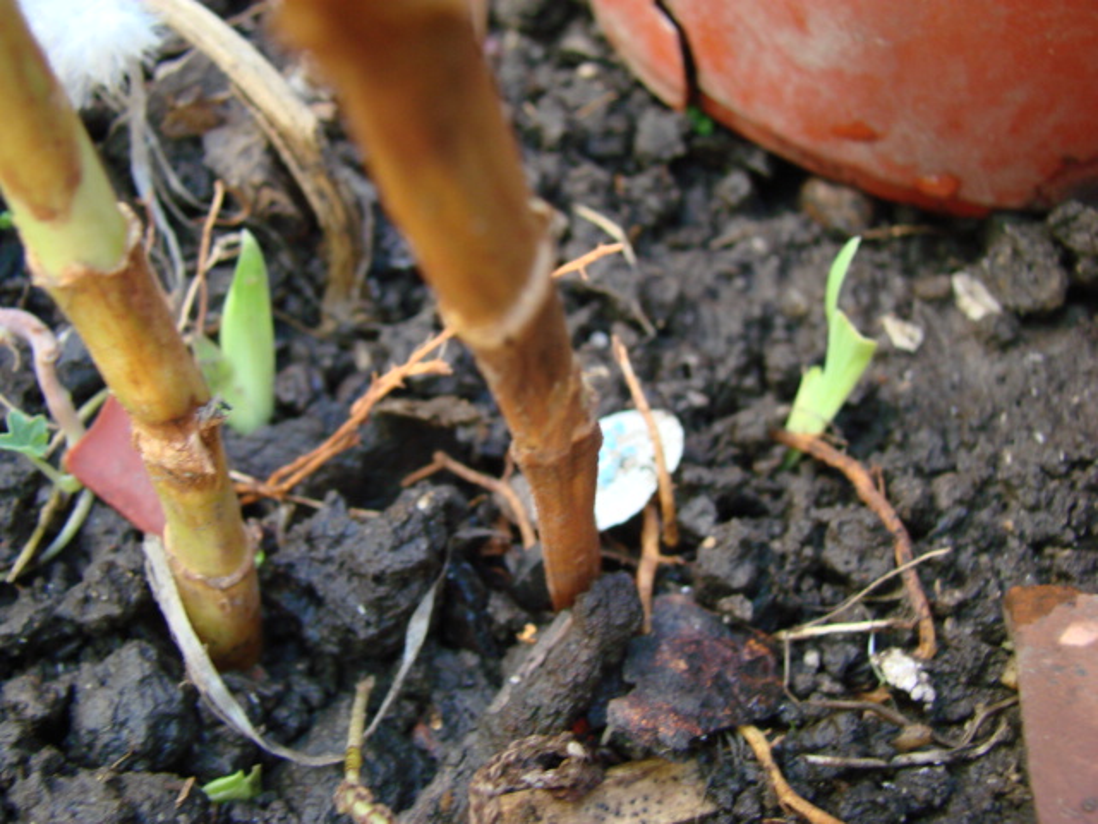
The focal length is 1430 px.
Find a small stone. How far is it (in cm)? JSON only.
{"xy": [1025, 270], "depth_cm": 30.2}
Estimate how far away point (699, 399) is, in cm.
29.8
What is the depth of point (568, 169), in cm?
34.1
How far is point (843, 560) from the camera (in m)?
0.27
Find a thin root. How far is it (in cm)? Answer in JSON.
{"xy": [371, 402], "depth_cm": 27.6}
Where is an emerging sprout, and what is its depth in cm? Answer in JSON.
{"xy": [244, 344], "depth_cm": 28.2}
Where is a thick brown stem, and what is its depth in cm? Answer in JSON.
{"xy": [172, 442], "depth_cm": 23.0}
